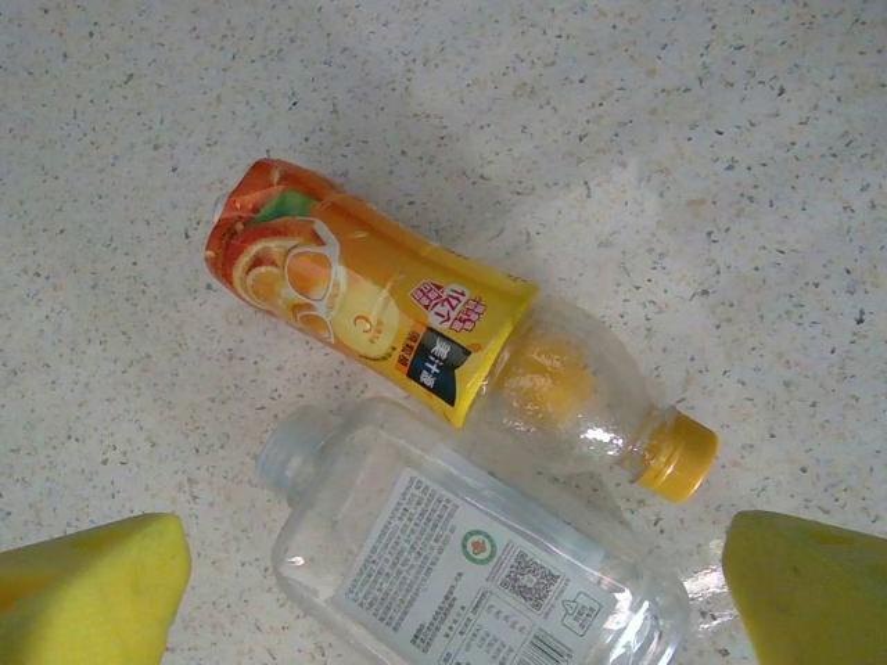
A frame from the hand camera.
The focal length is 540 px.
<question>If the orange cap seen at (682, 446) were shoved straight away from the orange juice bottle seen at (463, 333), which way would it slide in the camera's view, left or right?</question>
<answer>Right</answer>
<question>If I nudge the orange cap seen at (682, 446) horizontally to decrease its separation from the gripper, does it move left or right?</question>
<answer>Left</answer>
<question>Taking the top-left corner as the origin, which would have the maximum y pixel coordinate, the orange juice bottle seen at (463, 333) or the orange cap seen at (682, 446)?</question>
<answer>The orange cap</answer>
